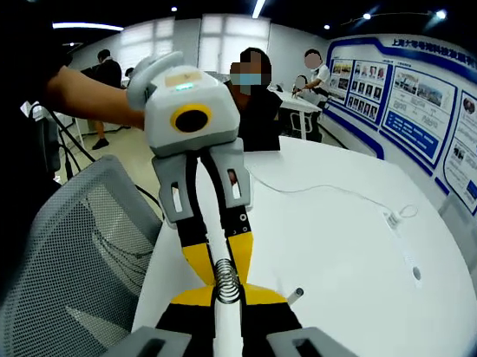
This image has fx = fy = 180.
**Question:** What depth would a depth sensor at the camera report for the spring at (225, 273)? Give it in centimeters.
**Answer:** approx. 13.3 cm

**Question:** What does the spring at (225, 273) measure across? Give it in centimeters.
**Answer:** approx. 1.8 cm

